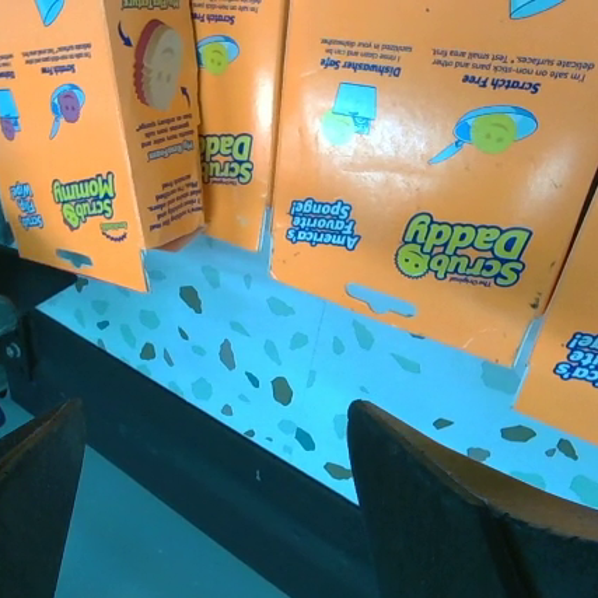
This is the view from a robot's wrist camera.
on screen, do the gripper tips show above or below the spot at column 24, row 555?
Above.
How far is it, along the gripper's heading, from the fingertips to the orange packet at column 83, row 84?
11.4 centimeters.
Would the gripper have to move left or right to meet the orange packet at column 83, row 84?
Left.
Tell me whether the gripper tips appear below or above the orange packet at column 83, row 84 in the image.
Below.
